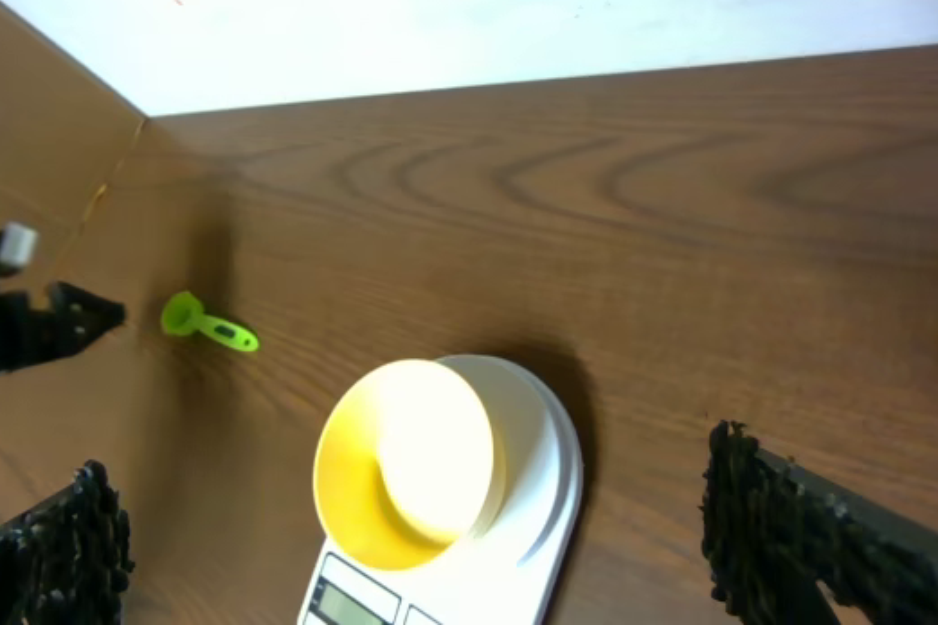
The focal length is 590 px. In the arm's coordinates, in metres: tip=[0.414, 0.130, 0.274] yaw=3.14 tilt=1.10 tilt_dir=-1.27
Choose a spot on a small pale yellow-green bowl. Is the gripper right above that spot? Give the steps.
Small pale yellow-green bowl: at (407, 434)
Going straight down, the gripper lands: below the picture
Gap right in the picture: about -0.129 m
Gap up in the picture: about 0.112 m
Picture right, in the arm's axes = (cos(yaw), sin(yaw)) = (cos(3.14), sin(3.14)) = (-1.000, 0.002)
Picture up, in the arm's axes = (-sin(yaw), cos(yaw)) = (-0.002, -1.000)
Move = gap right * picture right + gap up * picture up = -0.129 * (-1.000, 0.002) + 0.112 * (-0.002, -1.000) = (0.129, -0.112) m
Goal = tip + move = (0.414, 0.130) + (0.129, -0.112) = (0.543, 0.018) m
Length of the move = sqrt(0.129^2 + (-0.112)^2) = 0.171 m
Lined up (within 0.02 m)? 0.171 >= 0.02, so no
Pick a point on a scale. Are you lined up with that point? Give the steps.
Scale: at (487, 582)
Going straight down, the gripper lands: below the picture
Gap right in the picture: about -0.091 m
Gap up in the picture: about 0.025 m
Picture right, in the arm's axes = (cos(yaw), sin(yaw)) = (cos(3.14), sin(3.14)) = (-1.000, 0.002)
Picture up, in the arm's axes = (-sin(yaw), cos(yaw)) = (-0.002, -1.000)
Move = gap right * picture right + gap up * picture up = -0.091 * (-1.000, 0.002) + 0.025 * (-0.002, -1.000) = (0.091, -0.025) m
Goal = tip + move = (0.414, 0.130) + (0.091, -0.025) = (0.505, 0.105) m
Length of the move = sqrt(0.091^2 + (-0.025)^2) = 0.094 m
Lined up (within 0.02 m)? 0.094 >= 0.02, so no
